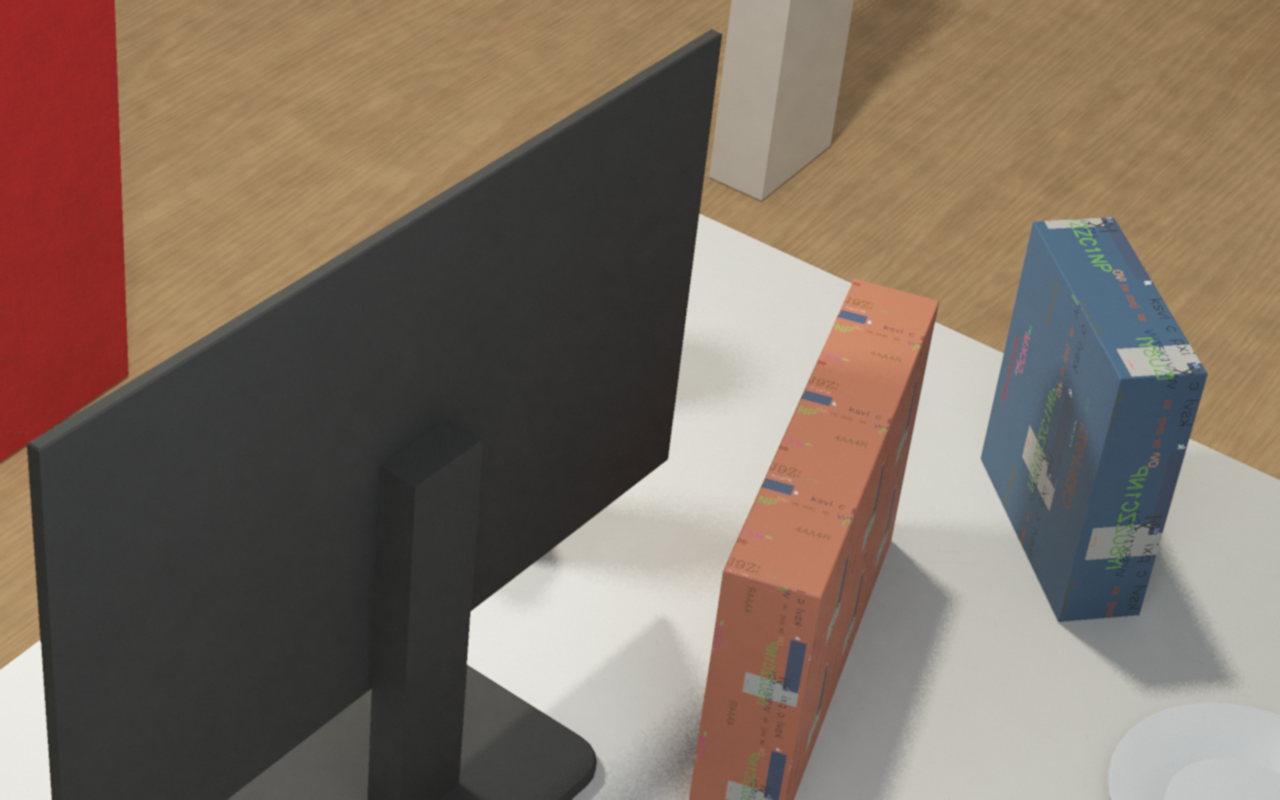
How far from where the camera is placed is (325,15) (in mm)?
3708

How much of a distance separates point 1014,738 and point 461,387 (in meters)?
0.470

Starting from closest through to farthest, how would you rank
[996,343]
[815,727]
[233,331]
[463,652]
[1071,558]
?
[233,331]
[463,652]
[815,727]
[1071,558]
[996,343]

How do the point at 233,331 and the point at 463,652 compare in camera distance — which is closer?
the point at 233,331

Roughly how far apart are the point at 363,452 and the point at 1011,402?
600mm

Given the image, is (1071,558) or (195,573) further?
(1071,558)

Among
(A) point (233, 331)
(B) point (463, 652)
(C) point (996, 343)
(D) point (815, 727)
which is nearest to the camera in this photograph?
(A) point (233, 331)

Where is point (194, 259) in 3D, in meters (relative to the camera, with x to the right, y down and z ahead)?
(-0.542, -0.171, 3.235)

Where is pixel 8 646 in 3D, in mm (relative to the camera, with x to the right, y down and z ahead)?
(-640, 250, 2693)

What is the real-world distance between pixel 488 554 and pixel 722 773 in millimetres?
191

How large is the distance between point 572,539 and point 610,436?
19.7 cm

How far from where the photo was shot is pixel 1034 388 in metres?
1.795

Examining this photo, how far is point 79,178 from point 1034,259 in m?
1.349

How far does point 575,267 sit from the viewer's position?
1.490 metres

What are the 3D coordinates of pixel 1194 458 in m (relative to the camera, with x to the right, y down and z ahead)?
(0.403, 0.043, 1.931)

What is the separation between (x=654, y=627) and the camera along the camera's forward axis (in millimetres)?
1741

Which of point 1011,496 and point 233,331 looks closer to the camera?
point 233,331

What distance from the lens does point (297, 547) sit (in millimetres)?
1384

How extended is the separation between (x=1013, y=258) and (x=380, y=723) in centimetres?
200.5

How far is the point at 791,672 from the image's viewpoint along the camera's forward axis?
151.1 centimetres

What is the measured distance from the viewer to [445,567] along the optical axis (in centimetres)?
146.7

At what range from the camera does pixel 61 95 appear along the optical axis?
2729mm

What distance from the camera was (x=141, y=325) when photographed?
3.124 m
